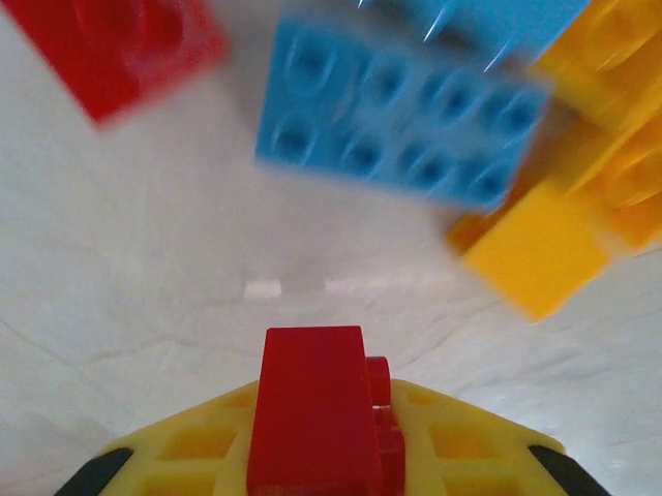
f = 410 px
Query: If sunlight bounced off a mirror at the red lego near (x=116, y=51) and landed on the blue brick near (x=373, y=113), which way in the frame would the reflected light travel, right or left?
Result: right
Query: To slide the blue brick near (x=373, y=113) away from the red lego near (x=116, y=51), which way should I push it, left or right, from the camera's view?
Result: right
